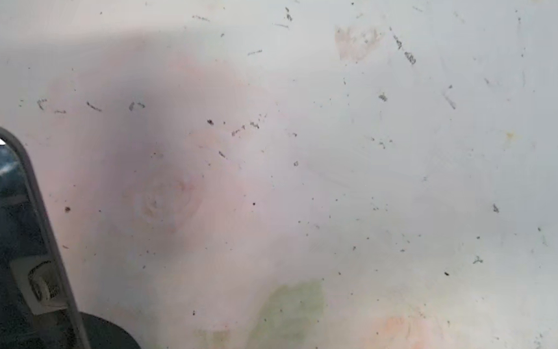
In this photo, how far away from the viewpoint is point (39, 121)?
9.88 inches

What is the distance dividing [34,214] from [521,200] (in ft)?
0.879

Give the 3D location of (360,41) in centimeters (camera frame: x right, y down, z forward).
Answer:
(5.0, -7.7, 29.6)

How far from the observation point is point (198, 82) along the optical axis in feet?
0.892

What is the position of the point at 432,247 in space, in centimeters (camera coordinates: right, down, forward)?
(8.8, 4.1, 26.2)

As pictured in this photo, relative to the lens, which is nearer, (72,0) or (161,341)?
(161,341)

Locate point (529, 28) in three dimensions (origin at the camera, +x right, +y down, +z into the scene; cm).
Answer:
(16.1, -8.7, 31.7)

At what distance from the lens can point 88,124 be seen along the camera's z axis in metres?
0.254

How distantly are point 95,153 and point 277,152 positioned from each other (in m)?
0.107

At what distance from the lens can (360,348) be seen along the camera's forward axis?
9.39 inches

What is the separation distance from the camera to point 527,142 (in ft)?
0.959

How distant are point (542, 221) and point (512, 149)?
44 millimetres

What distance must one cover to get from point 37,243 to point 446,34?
276 millimetres

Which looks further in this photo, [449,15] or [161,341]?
[449,15]

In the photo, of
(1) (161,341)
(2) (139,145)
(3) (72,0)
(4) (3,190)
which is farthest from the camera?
(3) (72,0)

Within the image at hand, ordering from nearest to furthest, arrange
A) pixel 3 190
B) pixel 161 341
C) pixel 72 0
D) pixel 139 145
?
pixel 3 190, pixel 161 341, pixel 139 145, pixel 72 0

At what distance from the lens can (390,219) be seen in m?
0.263

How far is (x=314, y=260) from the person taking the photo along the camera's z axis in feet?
0.817

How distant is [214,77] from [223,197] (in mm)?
72

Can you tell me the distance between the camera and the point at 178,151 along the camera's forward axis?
0.257 m

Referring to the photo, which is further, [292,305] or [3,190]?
[292,305]

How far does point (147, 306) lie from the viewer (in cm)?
22.8

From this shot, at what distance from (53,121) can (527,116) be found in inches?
11.46
